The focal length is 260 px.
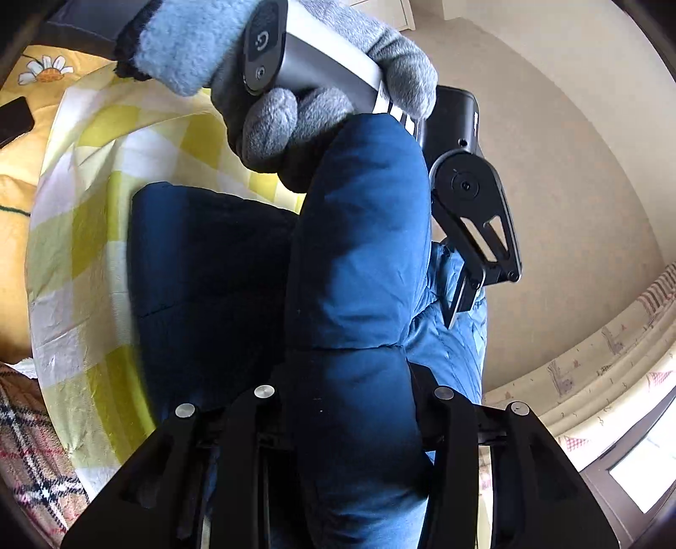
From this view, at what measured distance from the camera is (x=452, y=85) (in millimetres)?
1323

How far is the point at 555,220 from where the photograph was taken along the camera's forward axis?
1.063 metres

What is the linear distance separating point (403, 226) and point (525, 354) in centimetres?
139.6

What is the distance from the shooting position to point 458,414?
6.6 cm

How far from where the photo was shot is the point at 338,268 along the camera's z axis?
76 millimetres

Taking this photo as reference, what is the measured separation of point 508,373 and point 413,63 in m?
1.401

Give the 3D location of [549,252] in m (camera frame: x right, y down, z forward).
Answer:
(1.125, -0.152, 1.064)

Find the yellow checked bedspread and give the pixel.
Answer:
(97,203)

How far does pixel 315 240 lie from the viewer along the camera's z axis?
3.13 inches

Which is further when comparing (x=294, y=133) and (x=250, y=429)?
(x=294, y=133)

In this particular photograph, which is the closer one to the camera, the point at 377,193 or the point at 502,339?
the point at 377,193

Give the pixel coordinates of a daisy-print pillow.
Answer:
[47, 70]

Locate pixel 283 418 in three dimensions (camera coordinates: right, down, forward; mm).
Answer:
(-18, 44, 74)

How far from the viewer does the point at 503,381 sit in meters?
1.069

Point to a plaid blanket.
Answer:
[30, 456]

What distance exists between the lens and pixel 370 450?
0.061 meters

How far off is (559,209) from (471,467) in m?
1.644

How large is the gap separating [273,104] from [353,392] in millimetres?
96

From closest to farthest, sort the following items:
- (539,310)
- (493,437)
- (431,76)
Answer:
1. (493,437)
2. (431,76)
3. (539,310)

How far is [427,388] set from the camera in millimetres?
84
